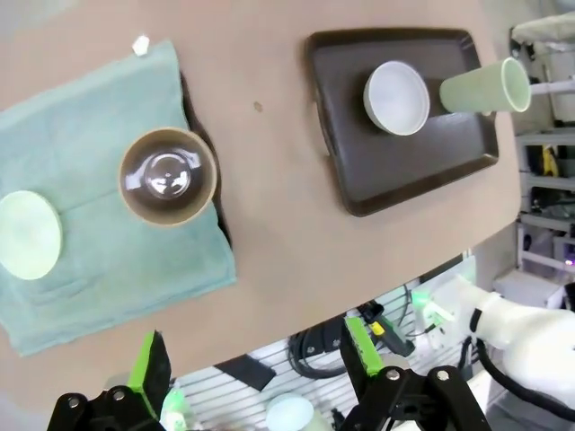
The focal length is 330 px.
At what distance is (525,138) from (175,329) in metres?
2.182

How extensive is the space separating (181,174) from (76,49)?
0.249m

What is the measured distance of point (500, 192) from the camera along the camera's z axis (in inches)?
24.33

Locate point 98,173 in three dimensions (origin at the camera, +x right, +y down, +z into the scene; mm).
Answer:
(-244, -65, 387)

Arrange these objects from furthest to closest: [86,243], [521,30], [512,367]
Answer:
[521,30]
[512,367]
[86,243]

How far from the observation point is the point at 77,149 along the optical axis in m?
0.373

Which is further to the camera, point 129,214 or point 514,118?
point 514,118

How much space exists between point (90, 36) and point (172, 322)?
0.441 m

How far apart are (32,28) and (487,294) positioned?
1.025 metres

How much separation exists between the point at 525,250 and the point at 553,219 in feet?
1.718

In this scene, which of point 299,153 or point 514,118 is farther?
point 514,118

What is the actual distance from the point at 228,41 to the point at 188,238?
11.23 inches

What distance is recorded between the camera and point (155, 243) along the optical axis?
1.386 ft

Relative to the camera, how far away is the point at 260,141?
45.1cm

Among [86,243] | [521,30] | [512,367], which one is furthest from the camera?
[521,30]

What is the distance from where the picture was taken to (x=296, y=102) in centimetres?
45.6

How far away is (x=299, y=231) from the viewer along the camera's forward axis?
0.490 meters

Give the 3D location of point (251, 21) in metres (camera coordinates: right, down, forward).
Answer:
(-0.044, -0.297, 0.417)

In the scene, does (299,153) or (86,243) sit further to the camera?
(299,153)

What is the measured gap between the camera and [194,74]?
40.9 centimetres

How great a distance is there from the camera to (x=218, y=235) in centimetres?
43.1

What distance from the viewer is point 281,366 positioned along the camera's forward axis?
68.1 cm

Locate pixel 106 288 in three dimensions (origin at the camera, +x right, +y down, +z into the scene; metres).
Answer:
(-0.244, 0.093, 0.406)
